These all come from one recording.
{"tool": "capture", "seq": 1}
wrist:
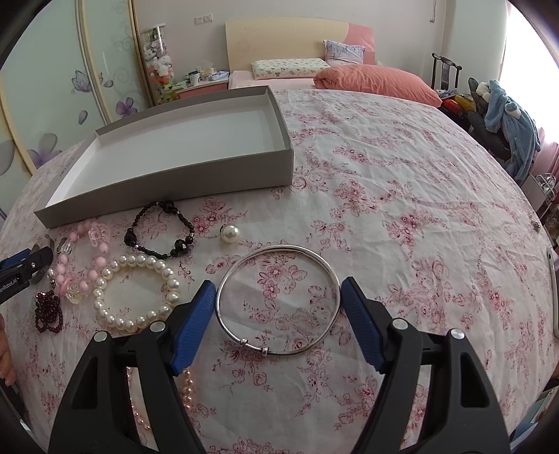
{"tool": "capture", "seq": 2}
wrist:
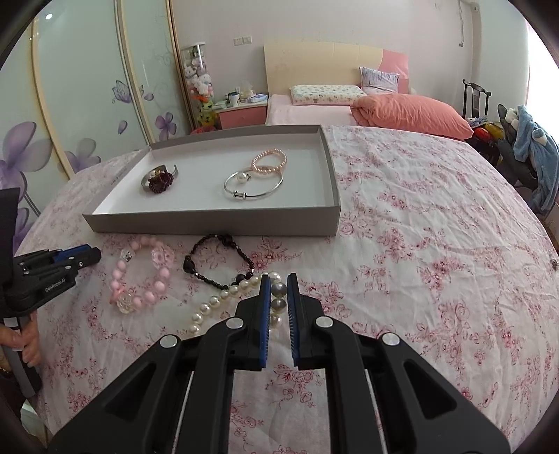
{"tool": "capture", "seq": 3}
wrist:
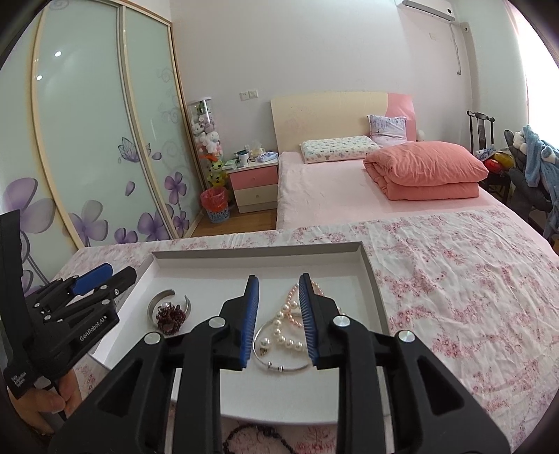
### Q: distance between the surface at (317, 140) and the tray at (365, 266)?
1.816 m

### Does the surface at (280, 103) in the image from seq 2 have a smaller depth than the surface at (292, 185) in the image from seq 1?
nope

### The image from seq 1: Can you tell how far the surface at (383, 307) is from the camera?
0.082 m

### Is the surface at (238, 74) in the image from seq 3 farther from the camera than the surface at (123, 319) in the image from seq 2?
yep

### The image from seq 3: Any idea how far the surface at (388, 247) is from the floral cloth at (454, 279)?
0.114 m

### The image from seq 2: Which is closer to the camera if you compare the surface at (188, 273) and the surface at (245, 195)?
the surface at (188, 273)

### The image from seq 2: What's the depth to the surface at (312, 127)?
0.313 m

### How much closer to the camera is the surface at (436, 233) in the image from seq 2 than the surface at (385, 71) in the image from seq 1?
0.701 m

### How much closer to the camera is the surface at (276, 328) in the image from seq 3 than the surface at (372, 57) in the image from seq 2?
1.279 m

